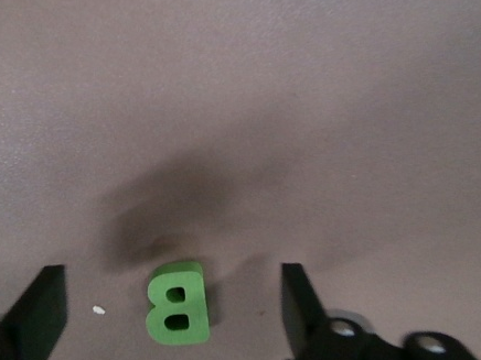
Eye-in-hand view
The green letter at pixel (x=178, y=318) closer than 1 centimeter to the fingertips? Reply YES or NO.
NO.
